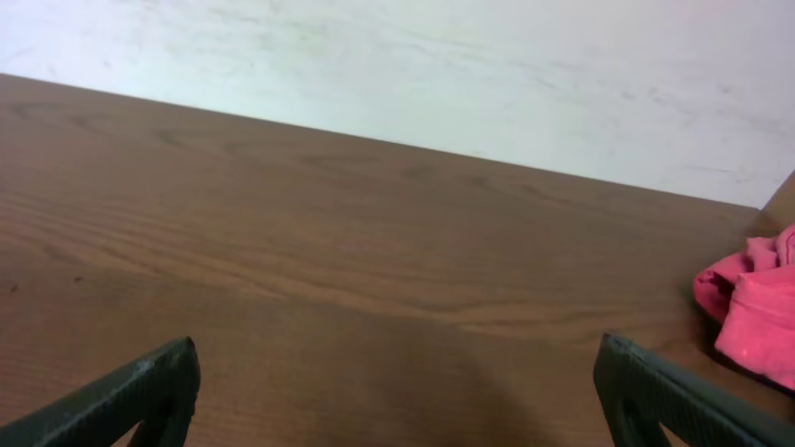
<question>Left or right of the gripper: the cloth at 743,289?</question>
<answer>Right</answer>
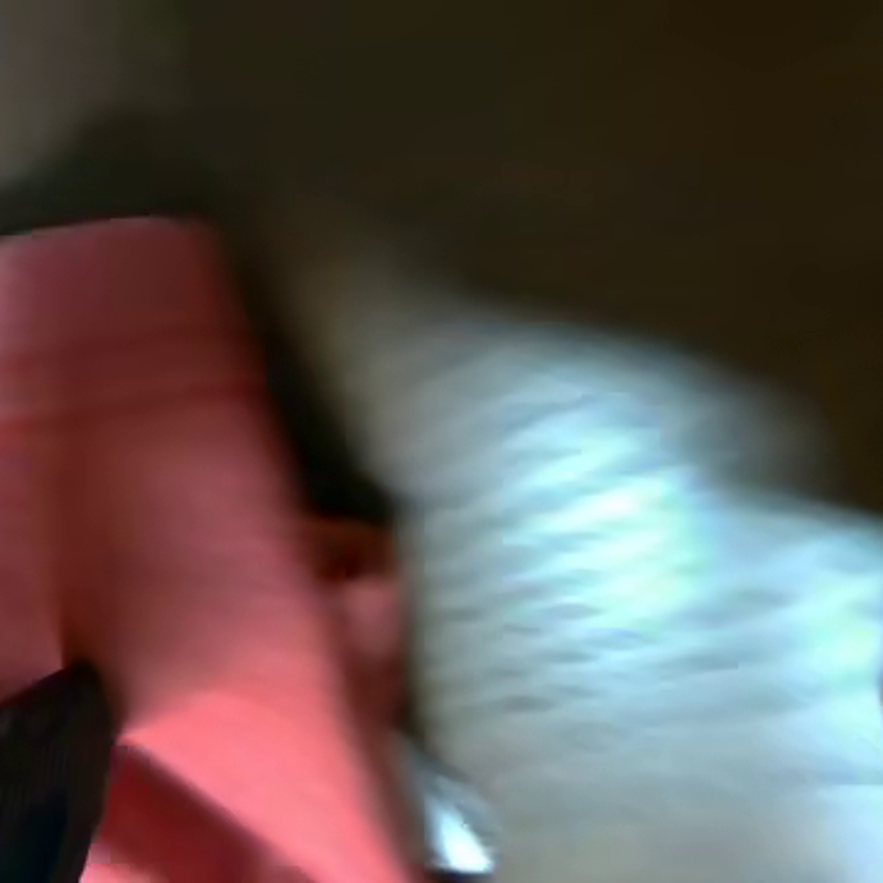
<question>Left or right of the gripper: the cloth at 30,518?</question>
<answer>Left</answer>
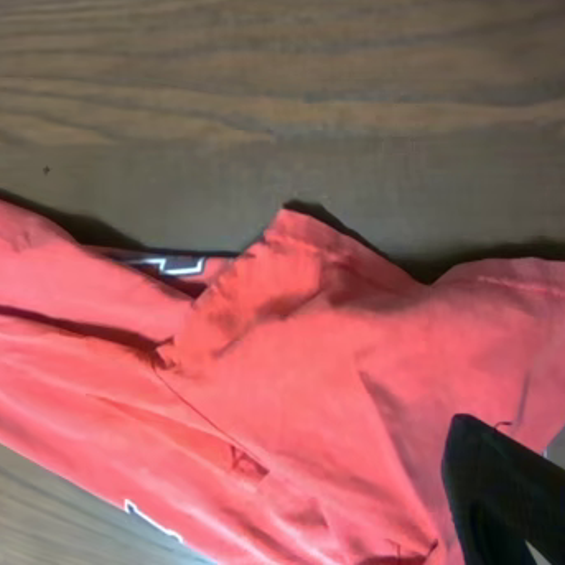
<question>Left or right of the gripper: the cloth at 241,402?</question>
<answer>Right</answer>
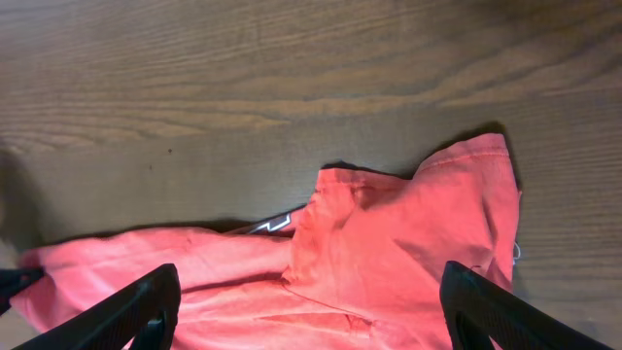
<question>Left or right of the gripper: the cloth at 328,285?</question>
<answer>Right</answer>
